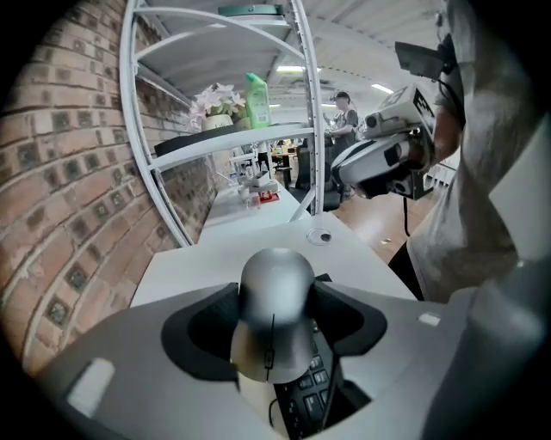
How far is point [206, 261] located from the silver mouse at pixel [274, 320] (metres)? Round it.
0.27 metres
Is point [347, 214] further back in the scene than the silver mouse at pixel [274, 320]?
yep
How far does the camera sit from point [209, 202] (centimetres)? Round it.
101 centimetres
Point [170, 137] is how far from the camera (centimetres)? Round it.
52 centimetres
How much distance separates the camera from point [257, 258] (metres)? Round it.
0.11 metres
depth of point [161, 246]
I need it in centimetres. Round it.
38 centimetres
